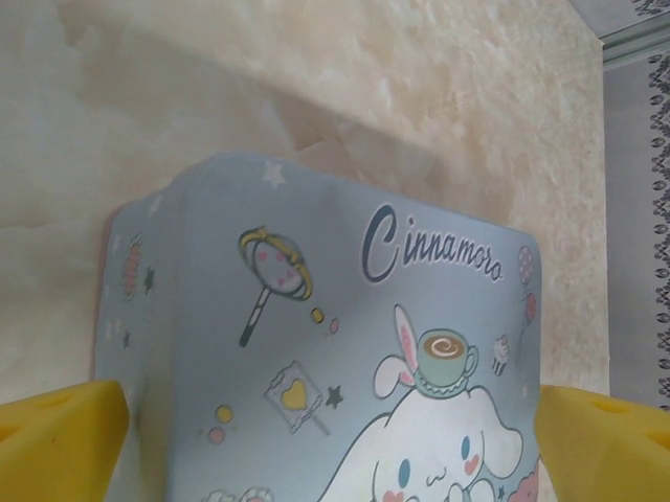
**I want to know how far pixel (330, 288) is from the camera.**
About 10.3 cm from the camera.

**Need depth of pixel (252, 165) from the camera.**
Approximately 9.0 cm.

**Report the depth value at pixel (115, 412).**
Maybe 9.1 cm.

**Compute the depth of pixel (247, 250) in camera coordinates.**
The depth is 8.8 cm.

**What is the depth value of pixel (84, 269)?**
13.4 cm.

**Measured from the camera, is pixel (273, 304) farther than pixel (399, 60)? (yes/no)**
No.

